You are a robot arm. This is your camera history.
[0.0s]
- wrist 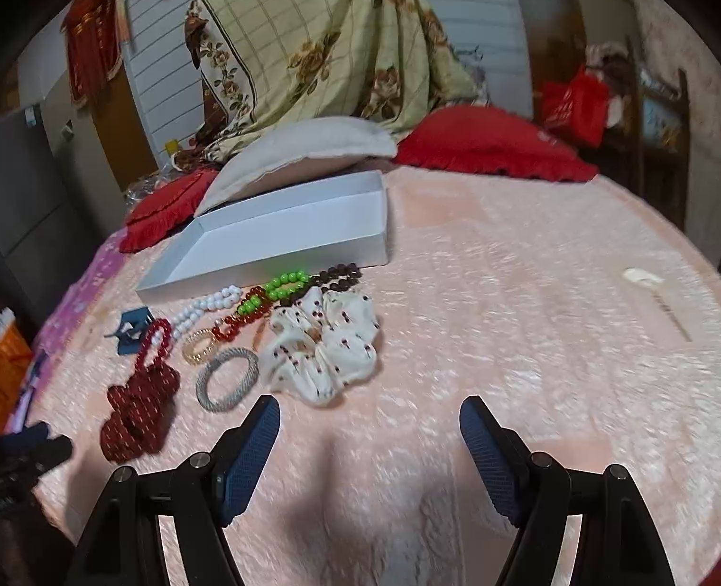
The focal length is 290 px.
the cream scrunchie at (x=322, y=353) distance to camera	18 cm
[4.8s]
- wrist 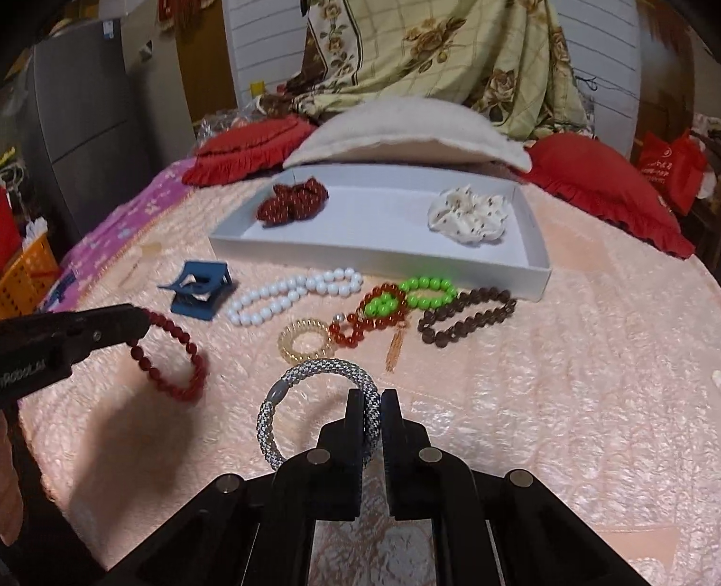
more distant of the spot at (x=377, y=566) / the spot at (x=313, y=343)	The spot at (x=313, y=343)
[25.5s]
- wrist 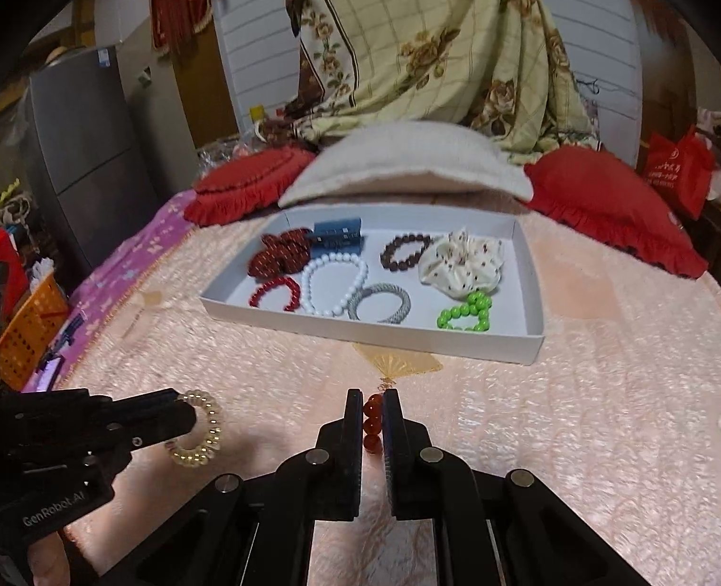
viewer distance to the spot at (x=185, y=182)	148 cm
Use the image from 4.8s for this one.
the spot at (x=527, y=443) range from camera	13 cm
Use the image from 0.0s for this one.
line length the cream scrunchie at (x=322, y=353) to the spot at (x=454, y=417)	9 cm
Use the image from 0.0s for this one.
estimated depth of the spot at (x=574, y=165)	39 cm
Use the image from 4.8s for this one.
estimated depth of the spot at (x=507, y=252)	27 cm
